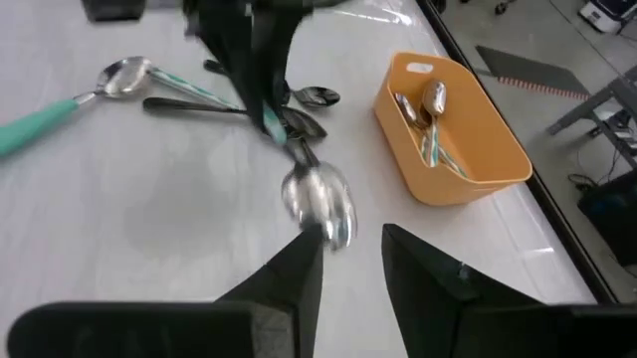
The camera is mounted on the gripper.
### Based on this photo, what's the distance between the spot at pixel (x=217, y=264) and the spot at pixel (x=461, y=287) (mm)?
~238 mm

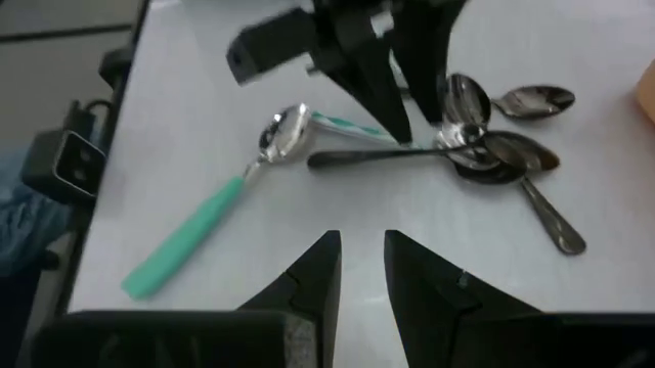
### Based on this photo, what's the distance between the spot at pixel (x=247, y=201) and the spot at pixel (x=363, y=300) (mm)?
~116 mm

